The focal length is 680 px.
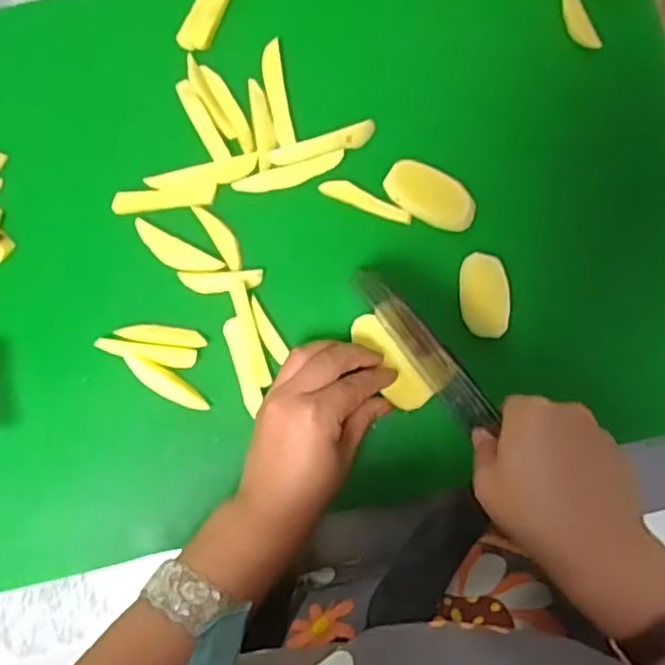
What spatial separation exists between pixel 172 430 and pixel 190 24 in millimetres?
286

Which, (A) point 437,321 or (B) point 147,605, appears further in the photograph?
(A) point 437,321

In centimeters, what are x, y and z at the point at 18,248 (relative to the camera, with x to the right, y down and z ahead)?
(-22.1, -6.0, 48.0)

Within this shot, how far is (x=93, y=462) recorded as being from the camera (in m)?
0.48

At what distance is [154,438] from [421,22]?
0.36 m

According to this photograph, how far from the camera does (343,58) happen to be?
0.50 m

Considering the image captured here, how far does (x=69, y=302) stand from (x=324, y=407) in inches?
7.95

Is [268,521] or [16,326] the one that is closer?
[268,521]

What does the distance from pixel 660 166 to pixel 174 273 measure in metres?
0.34

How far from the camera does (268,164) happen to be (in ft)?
1.57

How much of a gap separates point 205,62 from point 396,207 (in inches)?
6.80

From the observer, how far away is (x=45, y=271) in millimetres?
477

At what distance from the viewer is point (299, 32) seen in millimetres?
490

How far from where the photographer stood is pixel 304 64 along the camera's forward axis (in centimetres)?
49.4

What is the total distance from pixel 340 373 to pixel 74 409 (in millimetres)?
192

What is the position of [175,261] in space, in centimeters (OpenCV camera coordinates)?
(-10.9, -5.0, 47.3)

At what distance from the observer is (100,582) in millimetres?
478

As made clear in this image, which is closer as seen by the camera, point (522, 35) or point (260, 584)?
point (260, 584)

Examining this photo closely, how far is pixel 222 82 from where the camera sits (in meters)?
0.49

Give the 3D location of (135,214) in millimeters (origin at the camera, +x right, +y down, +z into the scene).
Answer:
(-138, -82, 476)

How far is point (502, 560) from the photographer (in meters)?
0.39
